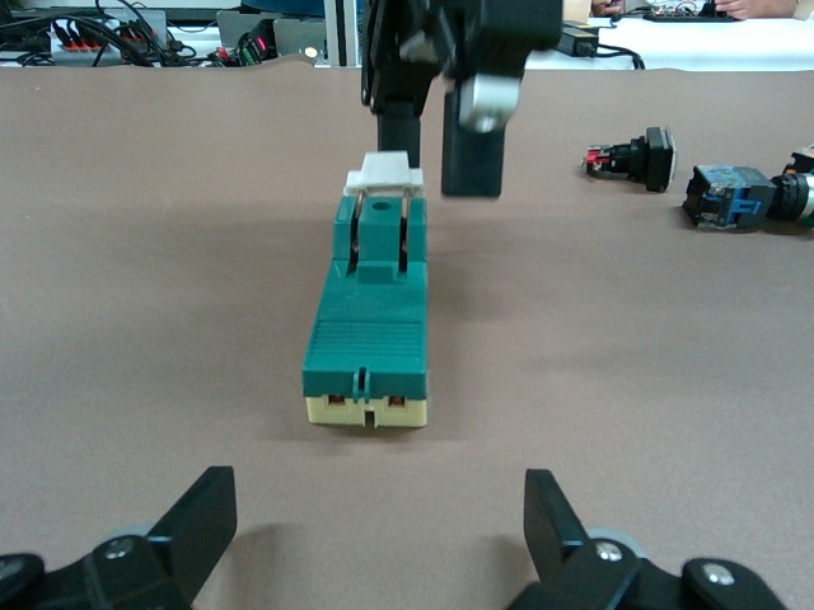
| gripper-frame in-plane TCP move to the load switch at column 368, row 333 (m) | left: 0.005, up: 0.052 |
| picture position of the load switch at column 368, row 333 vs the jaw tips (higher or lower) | higher |
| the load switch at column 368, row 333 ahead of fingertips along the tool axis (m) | 0.022 |
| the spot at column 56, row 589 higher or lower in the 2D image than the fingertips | lower |
